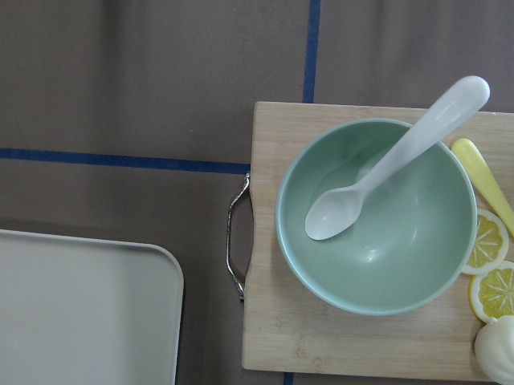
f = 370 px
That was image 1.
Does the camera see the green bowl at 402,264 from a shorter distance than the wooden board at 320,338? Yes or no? Yes
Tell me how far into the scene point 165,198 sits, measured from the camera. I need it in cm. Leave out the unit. 34.4
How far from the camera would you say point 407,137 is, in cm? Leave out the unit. 25.0
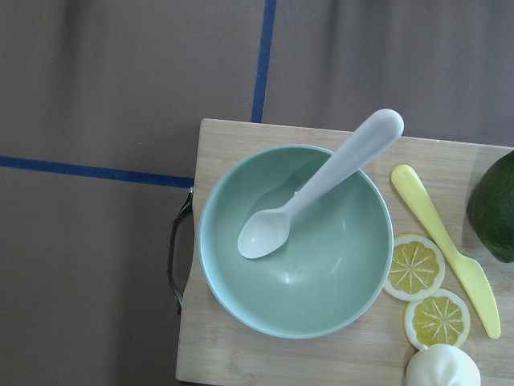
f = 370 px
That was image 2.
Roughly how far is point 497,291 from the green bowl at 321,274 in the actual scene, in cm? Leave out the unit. 16.7
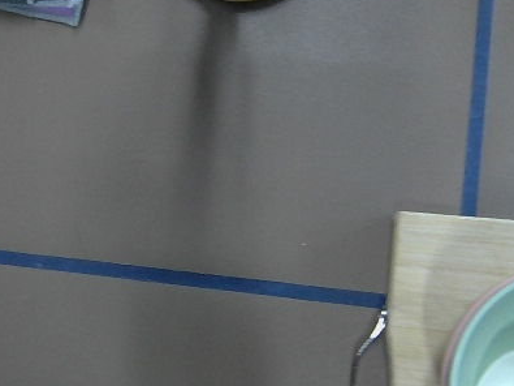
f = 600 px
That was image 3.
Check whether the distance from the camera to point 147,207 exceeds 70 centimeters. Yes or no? No
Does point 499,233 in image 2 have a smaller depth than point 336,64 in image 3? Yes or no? Yes
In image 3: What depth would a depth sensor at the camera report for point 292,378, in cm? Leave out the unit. 40.6
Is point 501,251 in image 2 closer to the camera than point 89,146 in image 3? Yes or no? Yes
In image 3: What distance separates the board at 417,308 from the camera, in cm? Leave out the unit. 39.0
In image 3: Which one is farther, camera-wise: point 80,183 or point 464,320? point 80,183
